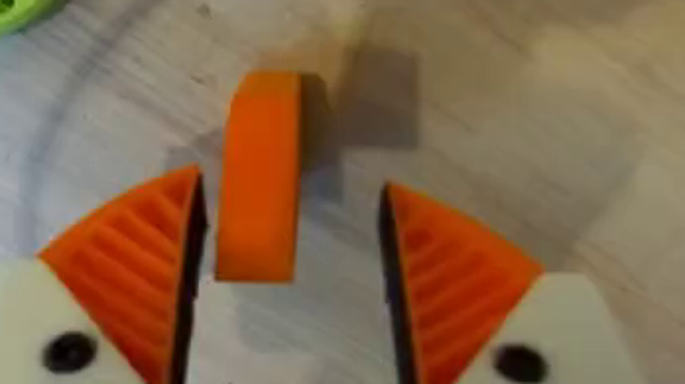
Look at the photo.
Q1. I want to know how far pixel 373,105 is from the camera. Give it in centimetres. Round it.
A1. 25

Q2. Pixel 522,127 to pixel 650,227, how far? Give it in centimetres. Round it.
A2. 6

Q3. Pixel 650,227 is how far from the camera? Give it in centimetres. Round it.
A3. 27

Q4. How far away does pixel 526,16 sit from the point where this was shot? Give it in centimetres. Round it.
A4. 25

Q5. Pixel 353,253 to pixel 373,105, how far? Give it in centimetres. Round it.
A5. 6

Q6. For this image, determine the depth of pixel 680,255. Give it in centimetres. Round it.
A6. 28

Q7. From the viewpoint of this shot, is pixel 351,298 under 10 centimeters away? True or false?
A7. false

Q8. Give the depth of pixel 522,127 relative to the camera. Give it in centimetres. Round it.
A8. 26

